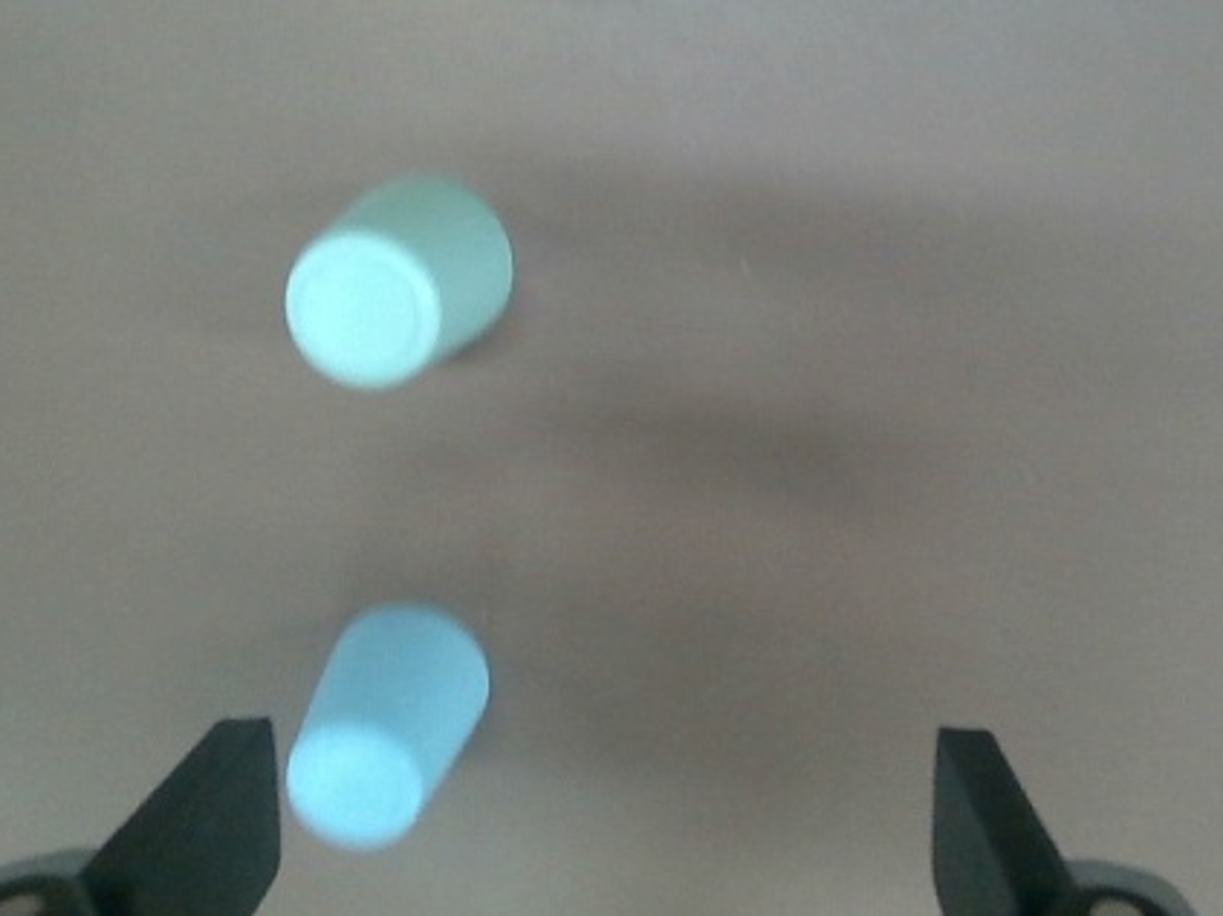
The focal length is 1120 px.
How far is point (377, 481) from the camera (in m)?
0.502
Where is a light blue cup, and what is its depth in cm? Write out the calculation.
Location: (409, 275)
Opposite edges: (353, 210), (443, 357)
Apparent size = sqrt((443 - 353)^2 + (357 - 210)^2) = 172 px
Actual size ≈ 6.4 cm
Distance = focal length * actual size / apparent size = 1120 * 6.4 / 172 = 41.7 cm
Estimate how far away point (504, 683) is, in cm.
52.9
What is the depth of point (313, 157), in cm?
46.2
